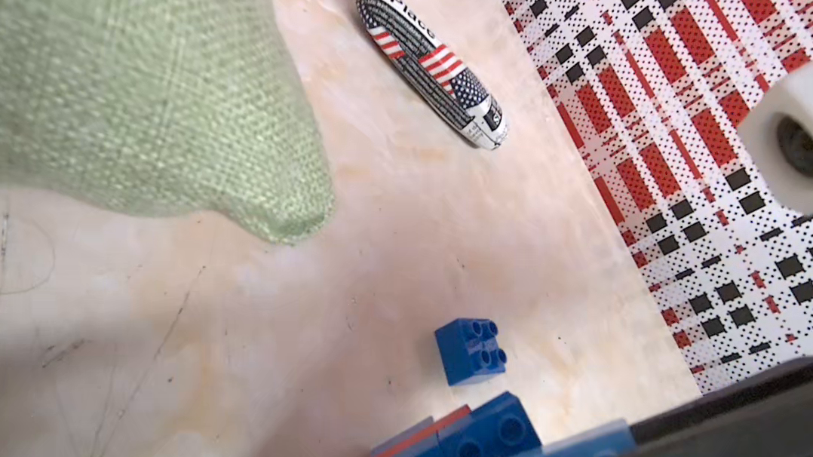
open gripper how much for the blue brick seen at (471, 354) (centimeters)? Answer: 3.5 cm
